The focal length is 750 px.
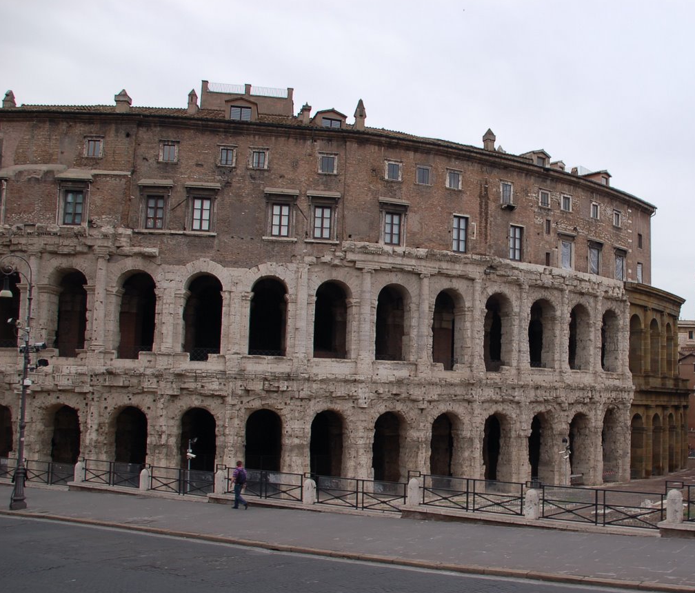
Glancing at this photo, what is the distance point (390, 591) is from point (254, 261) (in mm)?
21378

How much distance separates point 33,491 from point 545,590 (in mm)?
19081

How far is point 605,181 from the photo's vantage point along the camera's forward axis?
1735 inches

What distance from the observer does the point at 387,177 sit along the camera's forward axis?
1359 inches

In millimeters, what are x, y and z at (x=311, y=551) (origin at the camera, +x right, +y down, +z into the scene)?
(-771, 5442, 16020)

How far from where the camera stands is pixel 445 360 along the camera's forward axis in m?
36.7

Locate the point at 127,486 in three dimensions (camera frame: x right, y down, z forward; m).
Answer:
(-7.62, 6.59, 26.07)

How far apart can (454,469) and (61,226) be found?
2059 cm

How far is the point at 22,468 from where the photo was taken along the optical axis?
21.8 meters

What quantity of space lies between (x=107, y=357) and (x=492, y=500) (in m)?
18.4

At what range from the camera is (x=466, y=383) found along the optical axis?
34.5 m

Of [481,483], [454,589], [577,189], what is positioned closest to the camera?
[454,589]

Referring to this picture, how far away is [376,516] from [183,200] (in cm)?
1767

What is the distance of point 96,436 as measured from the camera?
104ft

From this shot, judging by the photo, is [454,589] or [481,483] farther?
[481,483]

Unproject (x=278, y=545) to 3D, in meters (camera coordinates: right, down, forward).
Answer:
(-1.51, 5.49, 16.55)

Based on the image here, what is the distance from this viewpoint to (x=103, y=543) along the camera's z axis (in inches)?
673

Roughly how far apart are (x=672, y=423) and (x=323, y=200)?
29188 mm

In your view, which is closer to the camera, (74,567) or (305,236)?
(74,567)

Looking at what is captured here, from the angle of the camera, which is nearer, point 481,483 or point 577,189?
point 481,483

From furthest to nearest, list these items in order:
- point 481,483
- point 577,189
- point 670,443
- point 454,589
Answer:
point 670,443
point 577,189
point 481,483
point 454,589

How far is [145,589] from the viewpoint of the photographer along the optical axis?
12.9 meters

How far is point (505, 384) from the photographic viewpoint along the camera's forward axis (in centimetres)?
3563
